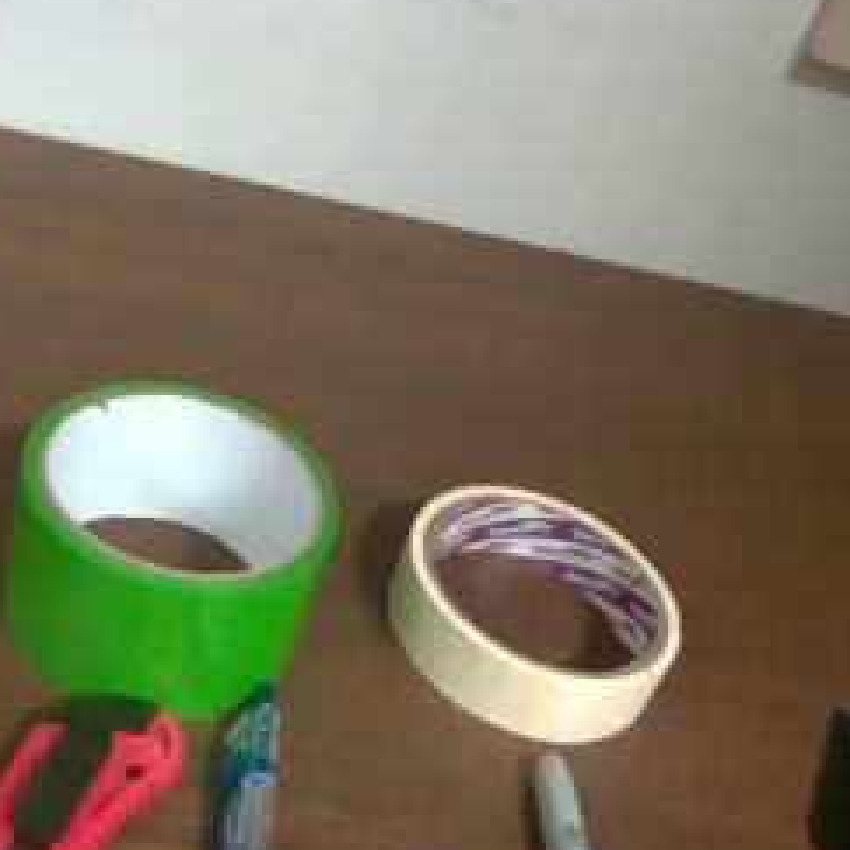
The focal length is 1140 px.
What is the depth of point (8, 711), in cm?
29.8
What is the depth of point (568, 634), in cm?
38.0
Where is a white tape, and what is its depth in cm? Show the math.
Pixel: (561, 704)
Edge pixels: (404, 550), (658, 677)
Apparent span = √((658 - 404)² + (677 - 550)²) = 284 px
Real span ≈ 8.3 cm
Depth = focal length × real span / apparent span = 1140 × 8.3 / 284 = 33.3 cm
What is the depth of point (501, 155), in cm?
62.9
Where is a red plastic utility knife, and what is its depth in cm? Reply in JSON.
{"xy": [96, 767], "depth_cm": 27.8}
